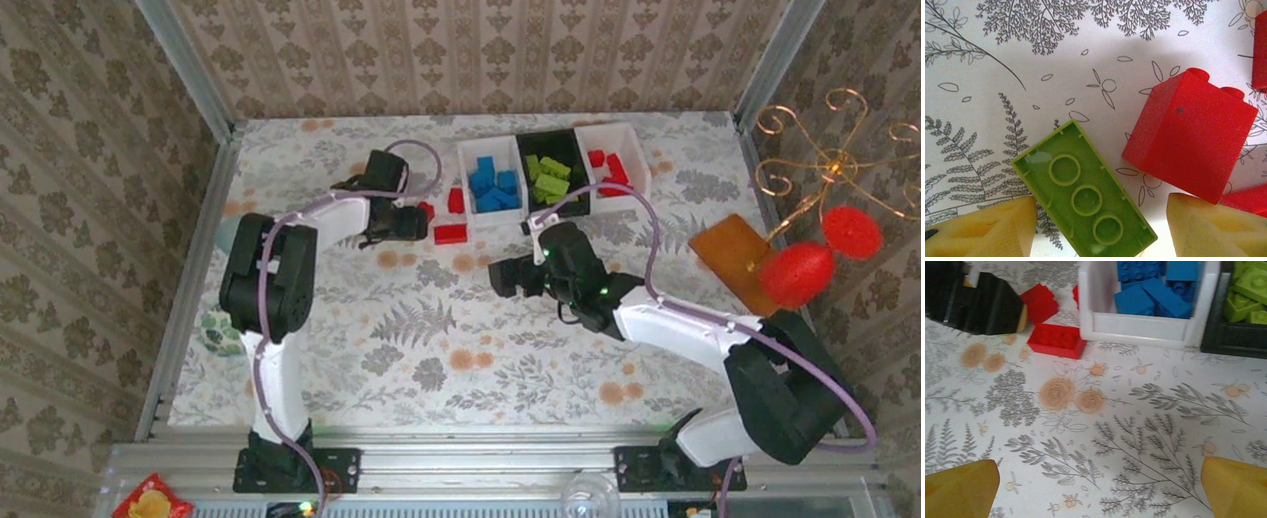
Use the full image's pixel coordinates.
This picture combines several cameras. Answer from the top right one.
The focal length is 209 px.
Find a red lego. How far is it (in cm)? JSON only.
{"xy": [1189, 136], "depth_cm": 7.2}
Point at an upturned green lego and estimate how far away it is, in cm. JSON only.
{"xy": [1086, 200], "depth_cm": 8.9}
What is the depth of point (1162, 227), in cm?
10.4
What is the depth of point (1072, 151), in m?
0.089
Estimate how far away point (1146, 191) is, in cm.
10.3
